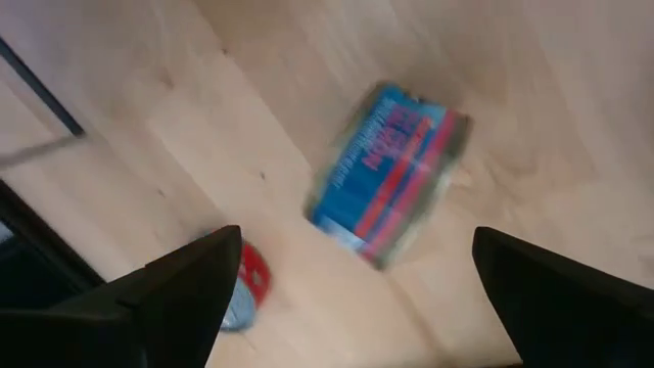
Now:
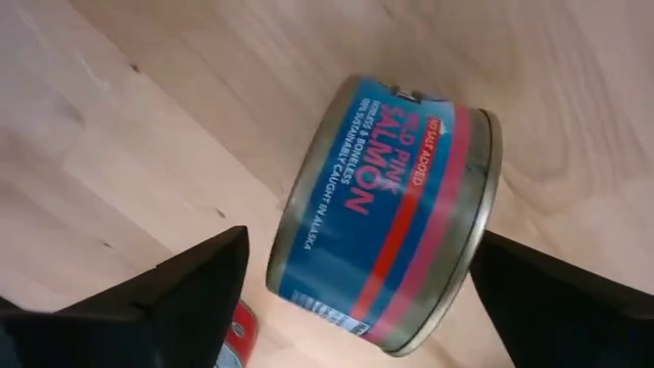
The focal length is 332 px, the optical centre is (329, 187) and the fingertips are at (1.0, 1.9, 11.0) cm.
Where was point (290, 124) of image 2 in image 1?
[333, 108]
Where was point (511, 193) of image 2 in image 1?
[493, 183]
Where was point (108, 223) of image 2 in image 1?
[169, 174]
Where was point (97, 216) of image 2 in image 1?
[161, 168]
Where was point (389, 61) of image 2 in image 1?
[413, 73]
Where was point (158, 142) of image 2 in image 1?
[228, 111]
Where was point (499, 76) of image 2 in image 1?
[488, 93]
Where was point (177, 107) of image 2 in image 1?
[249, 87]
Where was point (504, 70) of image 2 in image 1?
[492, 89]
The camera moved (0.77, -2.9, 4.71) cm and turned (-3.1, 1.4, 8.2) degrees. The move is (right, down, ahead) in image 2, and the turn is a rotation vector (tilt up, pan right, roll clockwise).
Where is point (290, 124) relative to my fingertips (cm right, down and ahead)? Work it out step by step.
Match in image 1: (333, 108)
Lens distortion: small
With the camera's turn undone = (333, 108) rotated by (3.1, -1.4, -8.2) degrees = (312, 90)
Disparity in y = 90 − 124 = -34 px
Pixels from centre = 90 − 187 = -97 px
Depth = (focal length × move down − pixels from centre × move ahead) / disparity = (332 × (-2.9) − (-97) × 4.71) / (-34) = (-962.8 − (-456.87)) / (-34) = -505.93 / (-34) = 14.9 cm
Right of the camera = (x − centre x) × depth / focal length = (290 − 329) × 14.9 / 332 = -1.8 cm
Down from the camera = (y − centre y) × depth / focal length = (124 − 187) × 14.9 / 332 = -2.8 cm
From the fingertips = (right, down, depth) − fingertips = (-1.8, -2.8, 14.9) − (1.0, 1.9, 11.0) = (-2.8, -4.7, 3.9) cm
If I closed now, would that point be between the fingertips? no
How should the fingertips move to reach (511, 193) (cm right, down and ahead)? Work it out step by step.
Match in image 1: (493, 183)
Lens distortion: small
With the camera's turn undone = (493, 183) rotated by (3.1, -1.4, -8.2) degrees = (480, 143)
Disparity in y = 143 − 193 = -50 px
Pixels from centre = 143 − 187 = -44 px
Depth = (focal length × move down − pixels from centre × move ahead) / disparity = (332 × (-2.9) − (-44) × 4.71) / (-50) = (-962.8 − (-207.24)) / (-50) = -755.56 / (-50) = 15.1 cm
Right of the camera = (x − centre x) × depth / focal length = (511 − 329) × 15.1 / 332 = 8.3 cm
Down from the camera = (y − centre y) × depth / focal length = (193 − 187) × 15.1 / 332 = 0.3 cm
From the fingertips = (right, down, depth) − fingertips = (8.3, 0.3, 15.1) − (1.0, 1.9, 11.0) = (7.3, -1.6, 4.1) cm
If I closed now, would that point be between the fingertips? no
